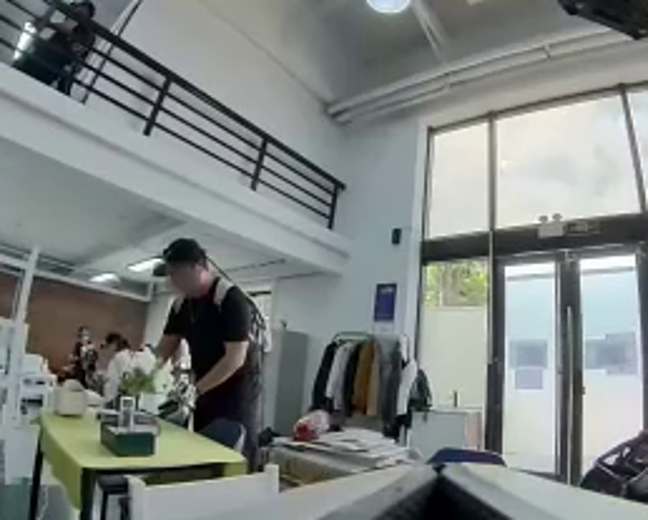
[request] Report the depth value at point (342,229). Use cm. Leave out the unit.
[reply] 521
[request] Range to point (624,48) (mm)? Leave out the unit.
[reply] 3113
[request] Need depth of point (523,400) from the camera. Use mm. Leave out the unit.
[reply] 3309
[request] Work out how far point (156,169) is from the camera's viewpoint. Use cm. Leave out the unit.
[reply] 336
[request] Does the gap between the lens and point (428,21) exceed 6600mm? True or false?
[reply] false
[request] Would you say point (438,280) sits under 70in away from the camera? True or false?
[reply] false
